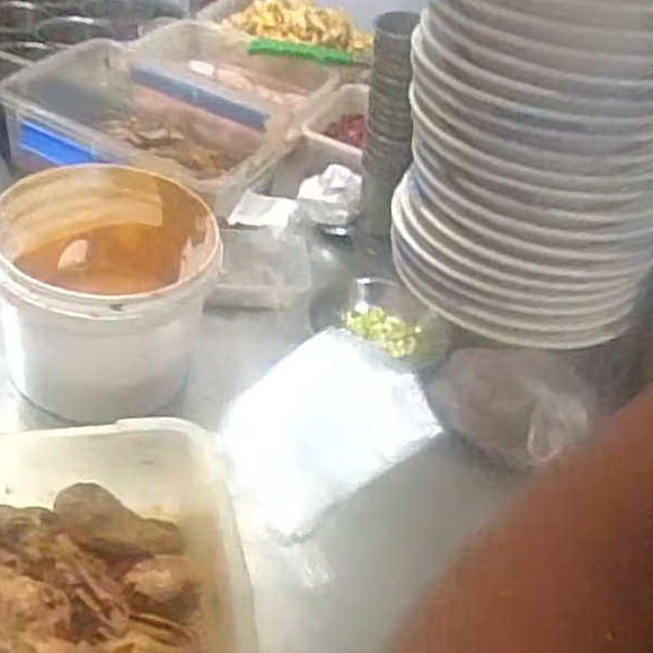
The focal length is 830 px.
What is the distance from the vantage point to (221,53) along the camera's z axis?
4.413ft

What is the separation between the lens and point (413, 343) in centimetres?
97.7

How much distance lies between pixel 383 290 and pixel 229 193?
227 millimetres

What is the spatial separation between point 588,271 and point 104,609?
565 millimetres

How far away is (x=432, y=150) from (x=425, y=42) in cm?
11.0

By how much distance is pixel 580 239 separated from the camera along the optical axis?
84.9 cm

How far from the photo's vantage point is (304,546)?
762 millimetres

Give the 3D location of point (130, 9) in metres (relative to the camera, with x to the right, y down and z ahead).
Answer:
(-0.471, -0.763, 1.943)

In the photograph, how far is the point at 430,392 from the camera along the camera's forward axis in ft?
2.944

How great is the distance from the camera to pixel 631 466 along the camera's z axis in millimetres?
802

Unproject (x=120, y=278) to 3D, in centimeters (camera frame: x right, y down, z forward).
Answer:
(-23.3, -5.5, 92.5)

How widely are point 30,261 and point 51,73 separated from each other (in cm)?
51.0

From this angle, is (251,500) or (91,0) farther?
(91,0)

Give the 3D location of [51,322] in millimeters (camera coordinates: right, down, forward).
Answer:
(-241, -4, 715)

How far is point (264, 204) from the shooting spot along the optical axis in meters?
1.065

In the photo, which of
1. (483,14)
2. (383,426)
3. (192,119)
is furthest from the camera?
(192,119)

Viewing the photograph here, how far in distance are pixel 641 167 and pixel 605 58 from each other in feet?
0.405

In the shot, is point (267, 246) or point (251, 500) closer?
point (251, 500)

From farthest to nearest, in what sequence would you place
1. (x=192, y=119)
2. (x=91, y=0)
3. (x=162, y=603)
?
(x=91, y=0), (x=192, y=119), (x=162, y=603)

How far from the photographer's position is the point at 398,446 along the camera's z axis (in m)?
0.856

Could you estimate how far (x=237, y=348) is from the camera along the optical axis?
37.21 inches

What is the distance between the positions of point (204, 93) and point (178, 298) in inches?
20.44

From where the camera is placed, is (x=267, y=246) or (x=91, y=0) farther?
(x=91, y=0)
